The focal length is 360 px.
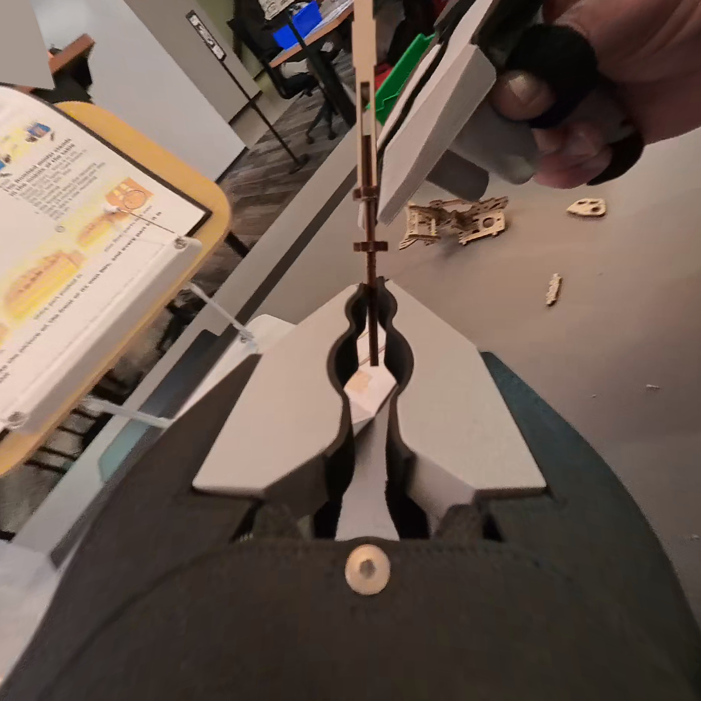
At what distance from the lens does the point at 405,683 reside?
0.043 m

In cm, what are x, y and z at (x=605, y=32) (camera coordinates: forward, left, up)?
(12.1, -9.7, 12.1)

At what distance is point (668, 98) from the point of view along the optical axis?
0.492ft

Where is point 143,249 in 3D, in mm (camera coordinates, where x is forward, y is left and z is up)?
(348, 197, 99)

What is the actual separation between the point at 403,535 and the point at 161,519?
0.232m

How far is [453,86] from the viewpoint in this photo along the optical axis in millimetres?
113

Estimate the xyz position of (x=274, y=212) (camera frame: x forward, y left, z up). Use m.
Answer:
(2.819, 0.601, 1.123)

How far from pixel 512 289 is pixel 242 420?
0.973ft

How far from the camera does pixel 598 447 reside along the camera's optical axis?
21.7cm

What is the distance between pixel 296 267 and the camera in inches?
22.41

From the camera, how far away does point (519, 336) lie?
28.4 cm

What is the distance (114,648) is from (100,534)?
0.78 inches

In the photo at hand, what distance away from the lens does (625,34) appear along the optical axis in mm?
122

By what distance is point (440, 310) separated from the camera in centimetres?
34.9

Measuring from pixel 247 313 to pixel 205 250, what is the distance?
0.226 meters

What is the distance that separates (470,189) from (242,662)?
0.185m

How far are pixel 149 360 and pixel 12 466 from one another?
97.90 inches

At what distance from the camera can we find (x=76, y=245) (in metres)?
0.349
